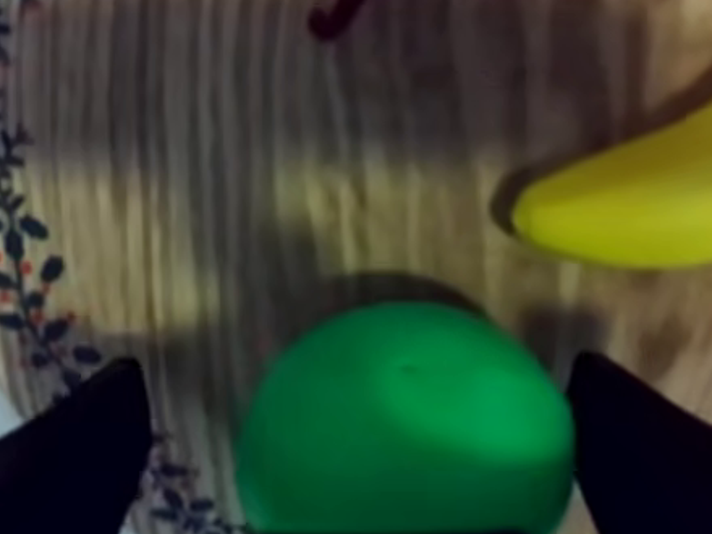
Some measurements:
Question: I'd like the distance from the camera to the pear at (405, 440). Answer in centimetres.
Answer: Depth: 10.1 cm.

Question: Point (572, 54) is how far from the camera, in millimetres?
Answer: 129 mm.

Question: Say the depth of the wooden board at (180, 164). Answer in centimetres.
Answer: Depth: 13.7 cm.

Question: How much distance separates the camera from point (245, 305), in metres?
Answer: Looks like 0.150 m.

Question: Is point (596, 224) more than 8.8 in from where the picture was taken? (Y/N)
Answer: N

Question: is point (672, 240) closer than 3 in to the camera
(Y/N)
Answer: N

